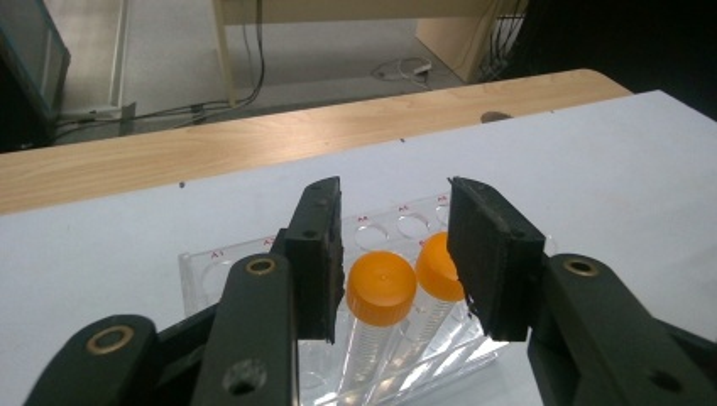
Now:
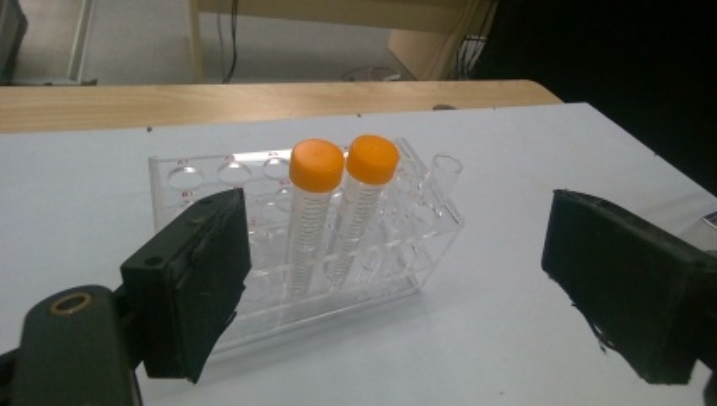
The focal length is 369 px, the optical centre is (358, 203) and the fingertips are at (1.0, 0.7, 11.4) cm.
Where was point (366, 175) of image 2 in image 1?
[439, 288]
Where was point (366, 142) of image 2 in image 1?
[436, 246]
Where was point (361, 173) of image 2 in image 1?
[433, 285]
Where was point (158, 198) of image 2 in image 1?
[190, 312]
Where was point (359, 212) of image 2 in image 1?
[431, 321]
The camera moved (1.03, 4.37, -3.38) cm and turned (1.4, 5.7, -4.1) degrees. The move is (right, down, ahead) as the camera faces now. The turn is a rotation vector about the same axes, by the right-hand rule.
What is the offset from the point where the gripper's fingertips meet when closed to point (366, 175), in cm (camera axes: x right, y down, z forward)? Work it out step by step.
Match in image 1: (439, 288)
Lens distortion: small
Corrected for the turn = (439, 288) rotated by (-1.4, -5.7, 4.1) degrees = (395, 300)
Disparity in y = 300 - 175 = 125 px
Pixels from centre = 300 - 203 = 97 px
Depth = (focal length * move down - pixels from centre * move ahead) / disparity = (369 * 4.37 - 97 * (-3.38)) / 125 = (1612.53 - (-327.86)) / 125 = 1940.39 / 125 = 15.5 cm
Right of the camera = (x - centre x) * depth / focal length = (366 - 358) * 15.5 / 369 = 0.3 cm
Down from the camera = (y - centre y) * depth / focal length = (175 - 203) * 15.5 / 369 = -1.2 cm
From the fingertips = (right, down, depth) - fingertips = (0.3, -1.2, 15.5) - (1.0, 0.7, 11.4) = (-0.7, -1.9, 4.1) cm
Would the fingertips close on that exact spot? no
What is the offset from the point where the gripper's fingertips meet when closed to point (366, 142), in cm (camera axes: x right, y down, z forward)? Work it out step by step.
Match in image 1: (436, 246)
Lens distortion: small
Corrected for the turn = (436, 246) rotated by (-1.4, -5.7, 4.1) degrees = (395, 259)
Disparity in y = 259 - 142 = 117 px
Pixels from centre = 259 - 203 = 56 px
Depth = (focal length * move down - pixels from centre * move ahead) / disparity = (369 * 4.37 - 56 * (-3.38)) / 117 = (1612.53 - (-189.28)) / 117 = 1801.81 / 117 = 15.4 cm
Right of the camera = (x - centre x) * depth / focal length = (366 - 358) * 15.4 / 369 = 0.3 cm
Down from the camera = (y - centre y) * depth / focal length = (142 - 203) * 15.4 / 369 = -2.5 cm
From the fingertips = (right, down, depth) - fingertips = (0.3, -2.5, 15.4) - (1.0, 0.7, 11.4) = (-0.7, -3.2, 4.0) cm
Would the fingertips close on that exact spot? no
